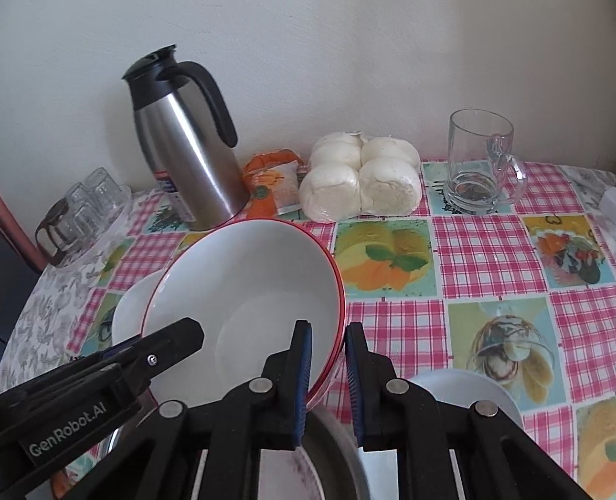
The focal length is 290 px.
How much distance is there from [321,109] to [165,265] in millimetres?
346

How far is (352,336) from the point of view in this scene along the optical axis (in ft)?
0.37

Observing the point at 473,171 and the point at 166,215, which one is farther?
the point at 166,215

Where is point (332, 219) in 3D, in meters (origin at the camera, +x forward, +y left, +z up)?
(0.374, -0.031, 0.039)

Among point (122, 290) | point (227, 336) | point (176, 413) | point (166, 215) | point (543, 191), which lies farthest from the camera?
point (166, 215)

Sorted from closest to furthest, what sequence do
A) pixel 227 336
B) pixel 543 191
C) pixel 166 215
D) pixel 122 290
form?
pixel 227 336 → pixel 543 191 → pixel 122 290 → pixel 166 215

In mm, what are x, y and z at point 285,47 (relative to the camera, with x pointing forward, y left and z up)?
(369, 39, 308)

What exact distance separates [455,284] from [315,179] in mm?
196

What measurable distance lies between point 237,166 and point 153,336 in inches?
13.95

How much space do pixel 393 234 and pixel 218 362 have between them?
0.816ft

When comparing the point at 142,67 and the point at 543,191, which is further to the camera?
the point at 543,191

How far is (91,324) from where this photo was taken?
1.205 ft

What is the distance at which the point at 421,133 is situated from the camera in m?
0.43

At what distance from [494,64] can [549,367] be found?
16.44 inches

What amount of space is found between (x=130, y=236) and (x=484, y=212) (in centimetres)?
60.0

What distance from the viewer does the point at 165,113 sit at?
0.32m

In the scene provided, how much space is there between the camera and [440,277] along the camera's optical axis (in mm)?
284

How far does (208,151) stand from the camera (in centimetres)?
37.7

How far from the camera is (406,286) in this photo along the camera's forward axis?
0.29 meters

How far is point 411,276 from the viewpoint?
0.30 meters

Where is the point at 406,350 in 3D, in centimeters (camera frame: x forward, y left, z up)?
(24.6, -8.9, -9.2)

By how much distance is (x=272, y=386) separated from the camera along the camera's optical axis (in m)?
0.08

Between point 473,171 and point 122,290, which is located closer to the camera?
point 473,171
